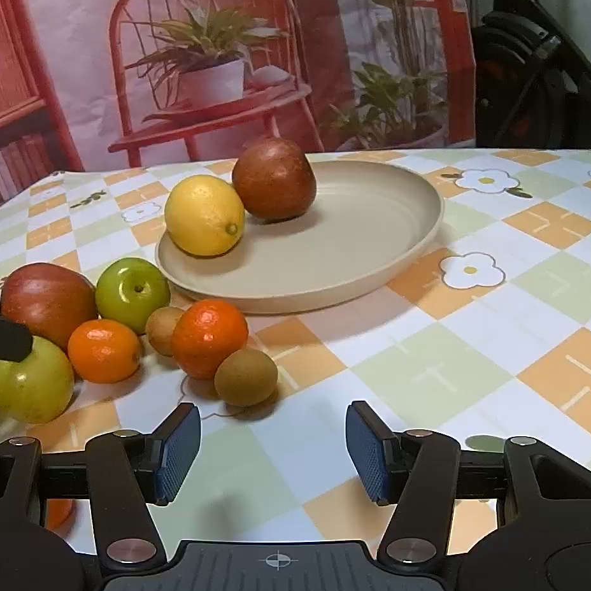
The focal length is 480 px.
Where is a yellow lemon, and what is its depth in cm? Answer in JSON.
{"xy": [204, 212], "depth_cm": 30.7}
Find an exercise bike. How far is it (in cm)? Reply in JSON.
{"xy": [540, 94], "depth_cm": 102.2}
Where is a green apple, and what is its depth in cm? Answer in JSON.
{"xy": [133, 287], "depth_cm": 26.2}
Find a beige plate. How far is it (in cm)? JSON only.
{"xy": [374, 218], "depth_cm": 33.3}
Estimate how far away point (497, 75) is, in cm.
111.8
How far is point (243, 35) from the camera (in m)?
0.89
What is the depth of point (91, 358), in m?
0.24
